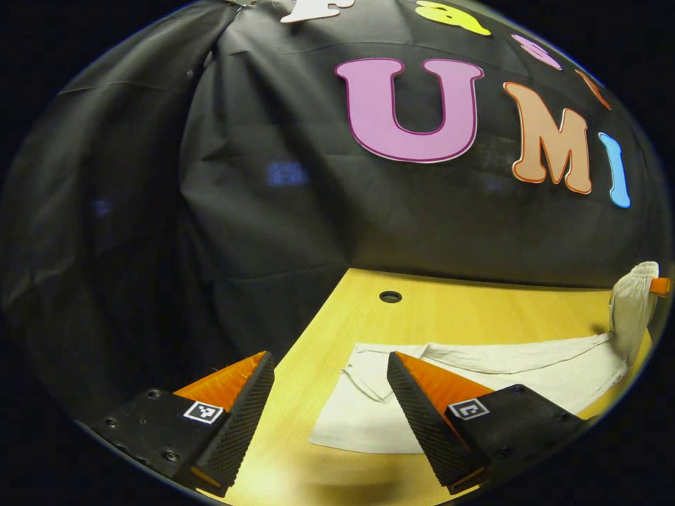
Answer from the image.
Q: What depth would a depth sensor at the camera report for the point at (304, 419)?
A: ~20.3cm
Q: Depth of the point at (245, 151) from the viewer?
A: ~47.3cm
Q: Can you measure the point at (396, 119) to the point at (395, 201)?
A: ~20.8cm
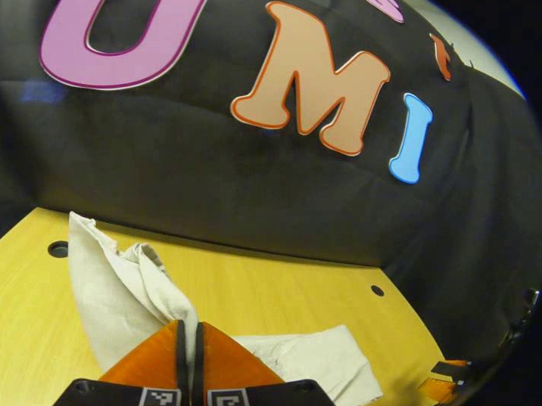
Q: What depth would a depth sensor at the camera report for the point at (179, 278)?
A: ~38.5cm
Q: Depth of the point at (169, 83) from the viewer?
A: ~29.7cm
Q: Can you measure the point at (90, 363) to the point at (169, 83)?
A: ~45.1cm
